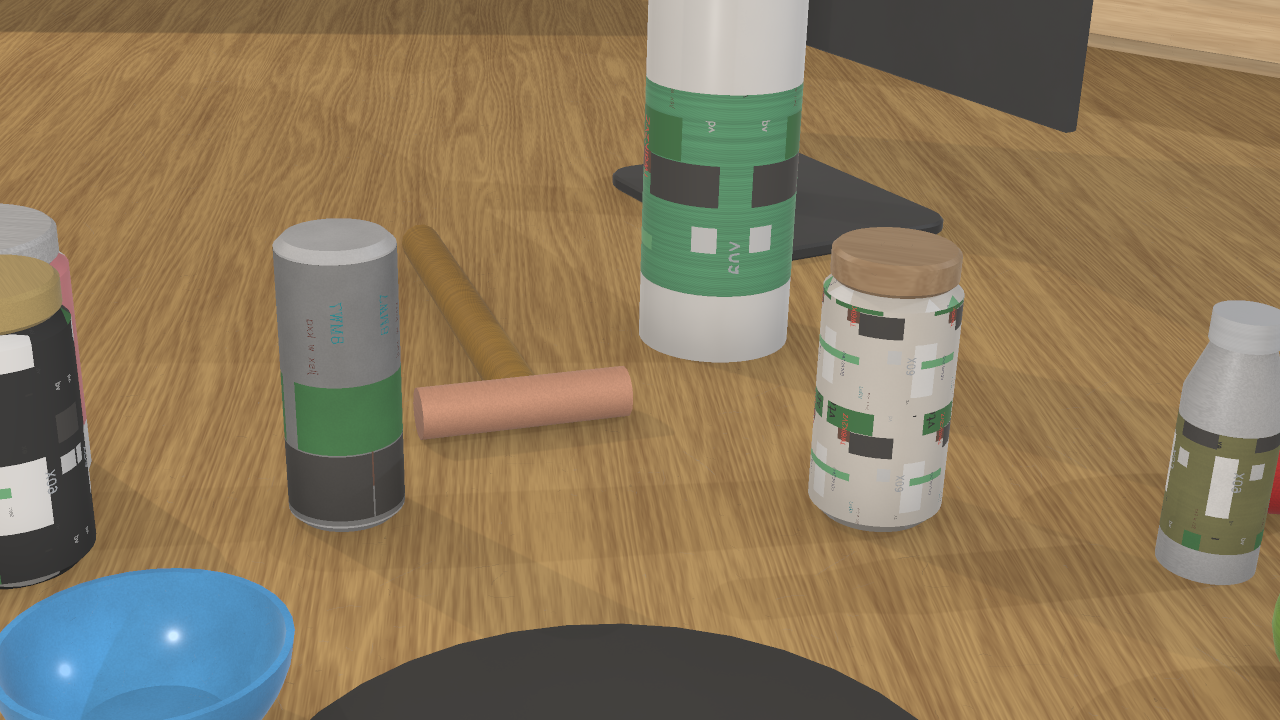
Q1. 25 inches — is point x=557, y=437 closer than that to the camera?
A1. Nope.

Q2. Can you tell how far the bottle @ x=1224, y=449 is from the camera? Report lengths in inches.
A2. ~27.3 inches.

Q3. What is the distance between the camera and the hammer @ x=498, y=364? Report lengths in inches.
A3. ~33.9 inches.

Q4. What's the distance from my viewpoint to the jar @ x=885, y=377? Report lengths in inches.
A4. ~28.2 inches.

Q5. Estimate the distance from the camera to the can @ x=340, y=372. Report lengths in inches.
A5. ~27.7 inches.

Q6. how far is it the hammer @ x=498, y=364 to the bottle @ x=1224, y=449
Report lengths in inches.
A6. ~14.4 inches.

